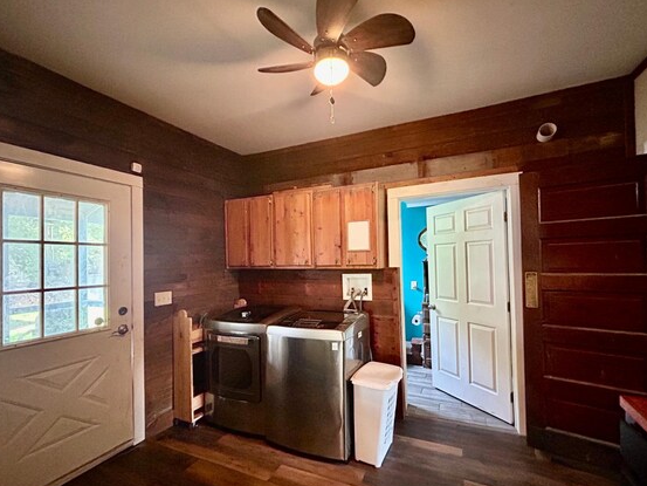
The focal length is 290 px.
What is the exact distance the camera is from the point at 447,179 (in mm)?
2485

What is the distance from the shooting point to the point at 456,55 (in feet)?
5.93

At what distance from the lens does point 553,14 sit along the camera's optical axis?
1506 millimetres

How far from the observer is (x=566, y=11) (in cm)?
148

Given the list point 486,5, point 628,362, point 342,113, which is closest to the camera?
point 486,5

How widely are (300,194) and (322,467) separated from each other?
7.24 ft

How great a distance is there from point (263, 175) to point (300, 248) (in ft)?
3.67

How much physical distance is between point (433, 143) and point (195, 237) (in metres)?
2.38

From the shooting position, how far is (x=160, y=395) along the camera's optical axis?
2383mm

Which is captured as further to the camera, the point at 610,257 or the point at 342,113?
the point at 342,113

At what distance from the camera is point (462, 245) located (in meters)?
2.80

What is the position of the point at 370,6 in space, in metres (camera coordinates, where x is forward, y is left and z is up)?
(1.45, -0.23, 1.14)

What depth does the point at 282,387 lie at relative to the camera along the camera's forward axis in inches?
83.5

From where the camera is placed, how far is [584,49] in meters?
1.76

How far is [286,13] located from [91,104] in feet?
5.19

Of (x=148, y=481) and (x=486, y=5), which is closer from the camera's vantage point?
(x=486, y=5)

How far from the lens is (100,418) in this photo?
6.42ft

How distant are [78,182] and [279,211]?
151 centimetres

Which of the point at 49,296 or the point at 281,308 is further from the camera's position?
the point at 281,308

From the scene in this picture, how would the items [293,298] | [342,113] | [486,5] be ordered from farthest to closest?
[293,298], [342,113], [486,5]

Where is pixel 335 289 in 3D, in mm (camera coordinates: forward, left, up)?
(2852, -117, -485)

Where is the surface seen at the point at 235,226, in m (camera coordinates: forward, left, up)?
(3.10, 0.95, 0.16)

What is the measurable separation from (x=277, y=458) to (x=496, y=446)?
1.64 m
